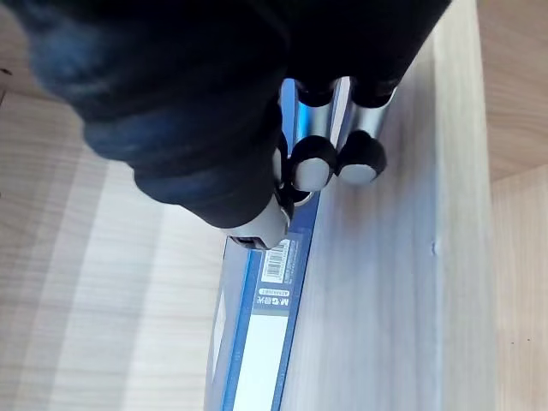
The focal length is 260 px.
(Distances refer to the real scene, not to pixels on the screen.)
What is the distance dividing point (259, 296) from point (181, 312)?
269 mm

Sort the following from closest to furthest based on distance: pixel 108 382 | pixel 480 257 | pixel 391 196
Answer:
pixel 480 257, pixel 391 196, pixel 108 382

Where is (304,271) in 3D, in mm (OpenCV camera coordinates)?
(23, 35, 161)

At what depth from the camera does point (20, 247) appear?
13.64 inches

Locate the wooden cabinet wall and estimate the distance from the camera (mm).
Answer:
[385, 300], 105 mm

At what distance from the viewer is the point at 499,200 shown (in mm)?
400

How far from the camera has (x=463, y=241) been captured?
9.0 centimetres

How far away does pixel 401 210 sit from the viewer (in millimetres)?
108

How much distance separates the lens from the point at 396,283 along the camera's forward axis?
0.101 metres

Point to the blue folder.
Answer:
(261, 351)

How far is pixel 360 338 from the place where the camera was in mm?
117

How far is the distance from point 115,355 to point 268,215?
0.379 meters

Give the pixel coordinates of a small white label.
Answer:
(276, 265)

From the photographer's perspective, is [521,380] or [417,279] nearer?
[417,279]

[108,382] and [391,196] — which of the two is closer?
[391,196]

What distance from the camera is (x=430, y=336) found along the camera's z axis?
0.079 metres

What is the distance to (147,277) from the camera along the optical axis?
37.4 centimetres

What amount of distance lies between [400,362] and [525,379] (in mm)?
431

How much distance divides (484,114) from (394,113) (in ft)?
0.111

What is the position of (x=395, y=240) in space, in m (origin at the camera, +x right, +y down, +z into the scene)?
(0.053, 0.010, 0.107)
